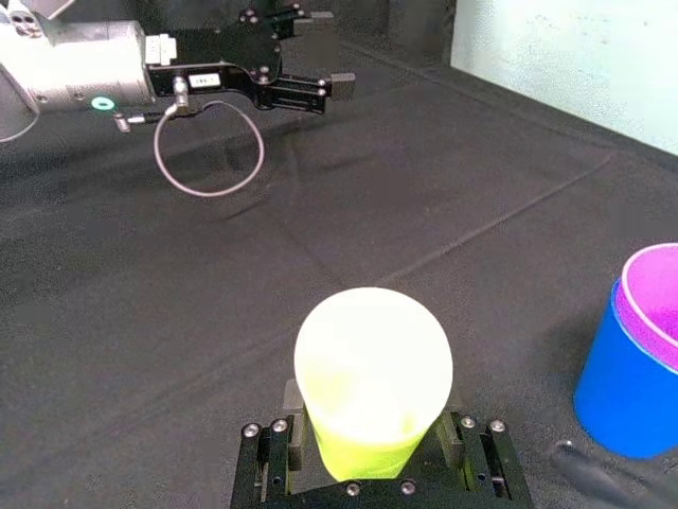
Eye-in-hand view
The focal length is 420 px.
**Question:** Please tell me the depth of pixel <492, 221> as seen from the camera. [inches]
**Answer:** 13.4

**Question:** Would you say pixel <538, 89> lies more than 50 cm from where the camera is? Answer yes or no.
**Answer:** yes

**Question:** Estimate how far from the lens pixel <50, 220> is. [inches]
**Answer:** 14.9

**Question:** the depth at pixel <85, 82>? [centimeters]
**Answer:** 28.1

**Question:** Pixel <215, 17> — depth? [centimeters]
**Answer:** 69.1

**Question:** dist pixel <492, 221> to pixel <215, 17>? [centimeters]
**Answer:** 61.3

